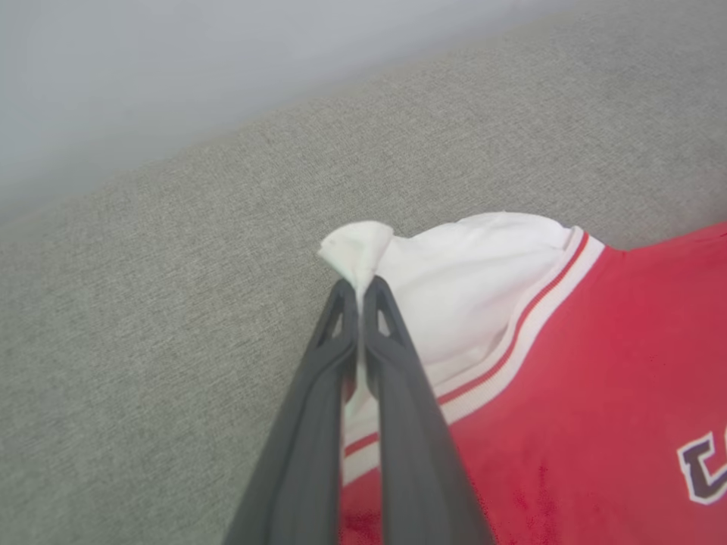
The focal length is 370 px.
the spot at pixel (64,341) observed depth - 18.3 cm
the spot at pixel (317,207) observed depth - 21.4 cm
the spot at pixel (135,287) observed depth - 19.5 cm
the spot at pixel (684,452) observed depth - 15.1 cm
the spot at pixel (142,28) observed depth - 28.8 cm
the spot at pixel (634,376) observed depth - 16.5 cm
